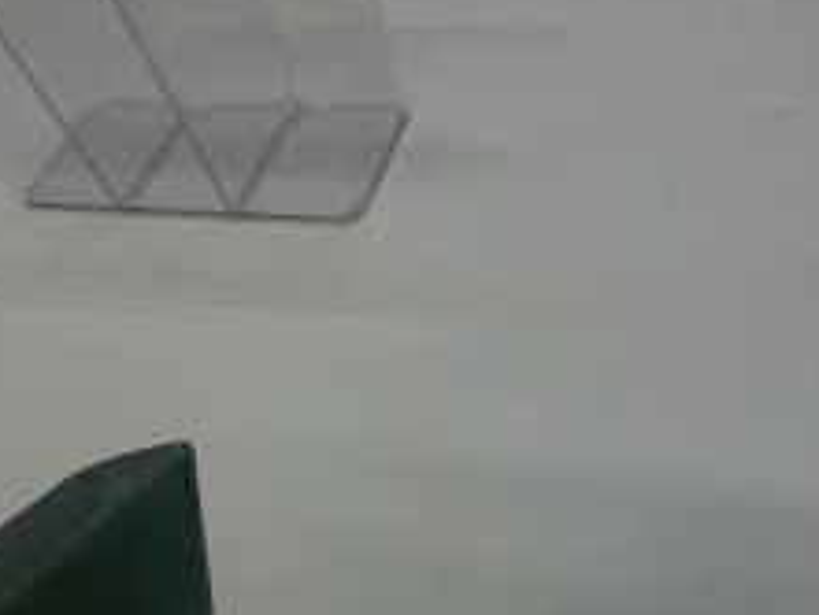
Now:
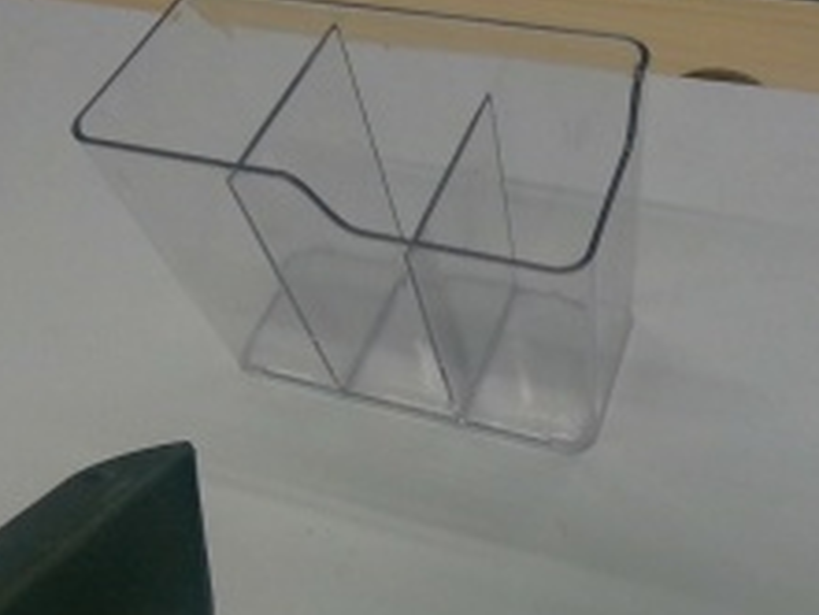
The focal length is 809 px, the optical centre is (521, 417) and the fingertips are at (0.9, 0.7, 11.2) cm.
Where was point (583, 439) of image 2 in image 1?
[356, 212]
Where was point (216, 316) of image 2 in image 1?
[2, 168]
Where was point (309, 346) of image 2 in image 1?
[92, 180]
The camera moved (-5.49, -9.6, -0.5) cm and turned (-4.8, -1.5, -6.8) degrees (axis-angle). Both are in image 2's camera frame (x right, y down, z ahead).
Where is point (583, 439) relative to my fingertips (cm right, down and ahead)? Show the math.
Same point in image 1: (356, 212)
Lens distortion: small
Without the rotation = (356, 212) rotated by (4.8, 1.5, 6.8) degrees = (404, 122)
Shift in y = 122 - 439 = -317 px
Pixels from centre = 122 - 417 = -295 px
Depth = (focal length * move down - pixels from centre * move ahead) / shift = (809 * (-9.6) - (-295) * (-0.5)) / (-317) = (-7766.4 - 147.5) / (-317) = -7913.9 / (-317) = 25.0 cm
Right of the camera = (x - centre x) * depth / focal length = (583 - 521) * 25.0 / 809 = 1.9 cm
Down from the camera = (y - centre y) * depth / focal length = (439 - 417) * 25.0 / 809 = 0.7 cm
Offset = (right, down, depth) - fingertips = (1.9, 0.7, 25.0) - (0.9, 0.7, 11.2) = (1.0, 0.0, 13.8) cm
If I closed now, would that point be between the fingertips? no
